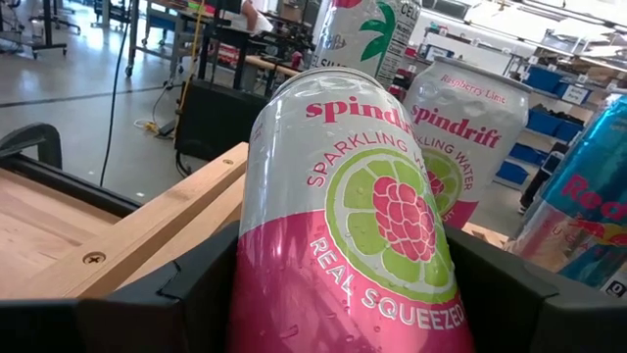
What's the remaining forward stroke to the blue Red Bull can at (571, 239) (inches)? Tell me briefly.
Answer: Roughly 2.7 inches.
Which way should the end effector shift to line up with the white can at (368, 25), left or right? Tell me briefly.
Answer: Looks like right.
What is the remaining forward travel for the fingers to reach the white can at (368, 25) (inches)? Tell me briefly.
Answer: Close to 4.2 inches.
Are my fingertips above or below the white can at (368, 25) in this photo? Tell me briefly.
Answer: The fingertips appear below the white can at (368, 25) in the photo.
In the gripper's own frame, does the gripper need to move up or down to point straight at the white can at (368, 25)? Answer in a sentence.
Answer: In the tool frame, the vertical direction toward the white can at (368, 25) is up.
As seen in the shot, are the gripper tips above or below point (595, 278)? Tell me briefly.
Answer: In the shot, the gripper tips are above point (595, 278).
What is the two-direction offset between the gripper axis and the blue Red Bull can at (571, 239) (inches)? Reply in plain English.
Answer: Needs 5.8 inches right and 1.8 inches down to point at the blue Red Bull can at (571, 239).
